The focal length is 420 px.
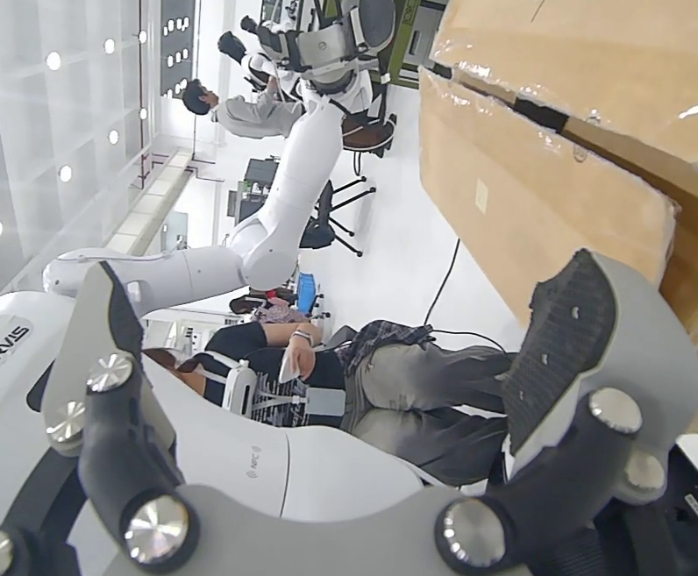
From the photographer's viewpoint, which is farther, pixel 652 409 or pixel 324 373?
pixel 324 373

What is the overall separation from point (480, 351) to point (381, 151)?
272.5 centimetres

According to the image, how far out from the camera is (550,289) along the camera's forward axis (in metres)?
0.10

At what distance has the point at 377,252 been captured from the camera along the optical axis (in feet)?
11.01

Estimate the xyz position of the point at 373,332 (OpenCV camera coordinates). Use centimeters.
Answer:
(6.5, 13.8, 131.4)

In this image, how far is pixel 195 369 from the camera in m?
1.25

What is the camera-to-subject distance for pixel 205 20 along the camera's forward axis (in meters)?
5.37

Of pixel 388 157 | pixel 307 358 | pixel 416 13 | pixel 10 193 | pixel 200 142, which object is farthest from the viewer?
pixel 200 142

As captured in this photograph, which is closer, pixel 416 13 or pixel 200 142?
pixel 416 13

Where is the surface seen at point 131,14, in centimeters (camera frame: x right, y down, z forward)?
(-305.4, -377.2, 523.0)

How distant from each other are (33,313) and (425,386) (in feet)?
2.84

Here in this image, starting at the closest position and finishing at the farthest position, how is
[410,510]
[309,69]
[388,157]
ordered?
[410,510] → [309,69] → [388,157]

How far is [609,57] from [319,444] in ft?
1.66

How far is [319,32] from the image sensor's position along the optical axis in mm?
448

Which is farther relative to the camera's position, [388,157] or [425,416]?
[388,157]

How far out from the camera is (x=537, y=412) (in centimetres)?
8.5

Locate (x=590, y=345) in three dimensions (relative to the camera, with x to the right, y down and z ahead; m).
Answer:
(0.044, 0.011, 0.079)

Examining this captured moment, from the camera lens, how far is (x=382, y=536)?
2.32 inches

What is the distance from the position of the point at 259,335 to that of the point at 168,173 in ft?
17.70

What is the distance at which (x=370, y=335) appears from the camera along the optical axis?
1311mm

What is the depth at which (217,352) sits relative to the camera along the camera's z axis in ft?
4.27

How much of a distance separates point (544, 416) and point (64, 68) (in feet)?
19.99

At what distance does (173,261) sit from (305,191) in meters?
0.24
